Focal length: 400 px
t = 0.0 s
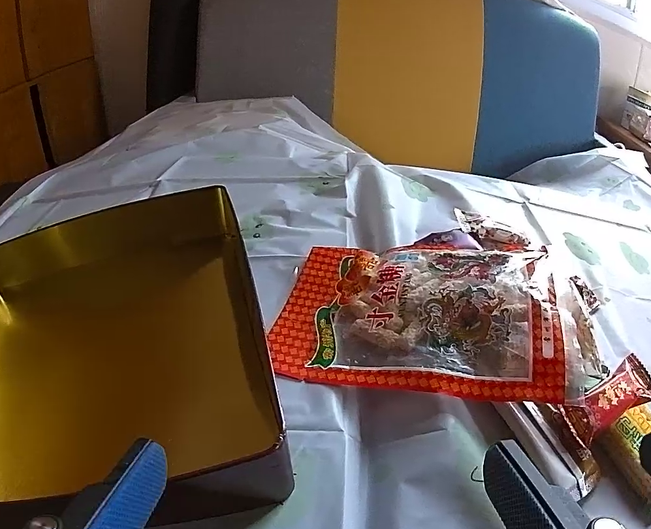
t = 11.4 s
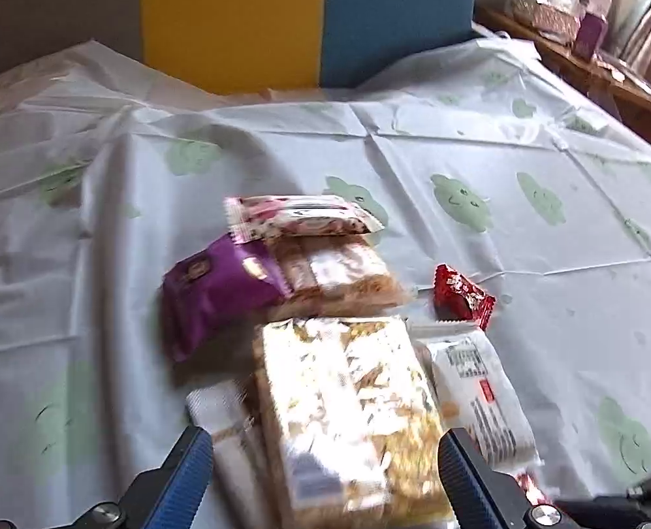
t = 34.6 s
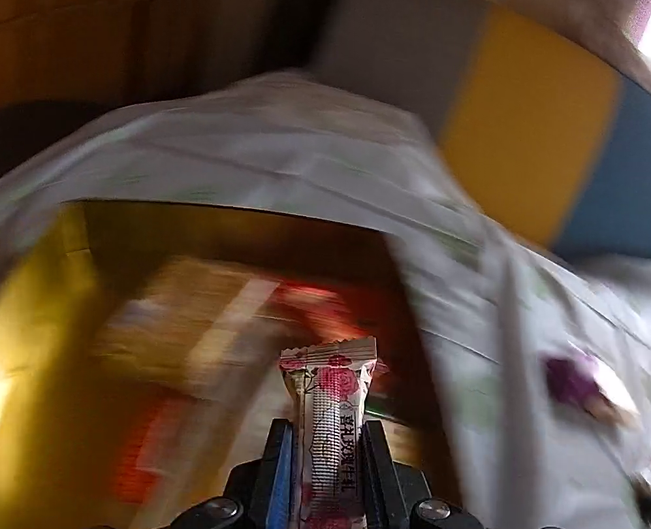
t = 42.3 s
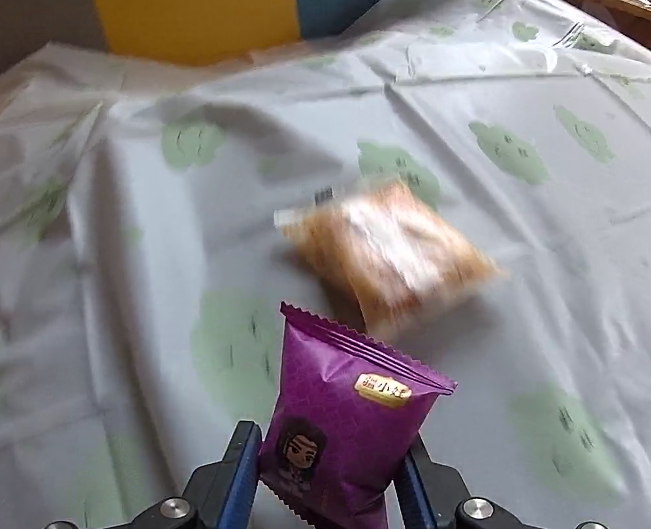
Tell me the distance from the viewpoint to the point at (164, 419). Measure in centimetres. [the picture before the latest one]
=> 20.2
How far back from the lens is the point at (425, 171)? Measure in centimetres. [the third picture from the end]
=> 31.5
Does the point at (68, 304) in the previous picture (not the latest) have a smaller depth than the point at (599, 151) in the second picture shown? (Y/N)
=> Y
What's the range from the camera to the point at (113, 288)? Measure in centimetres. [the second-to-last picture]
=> 28.3
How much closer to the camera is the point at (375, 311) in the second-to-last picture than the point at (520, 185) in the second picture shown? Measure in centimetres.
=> 4.4
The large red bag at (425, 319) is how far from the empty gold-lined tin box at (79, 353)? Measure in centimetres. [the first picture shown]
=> 24.7
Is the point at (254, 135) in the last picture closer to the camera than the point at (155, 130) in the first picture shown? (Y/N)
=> Y
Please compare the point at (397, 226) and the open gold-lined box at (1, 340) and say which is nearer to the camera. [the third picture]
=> open gold-lined box at (1, 340)
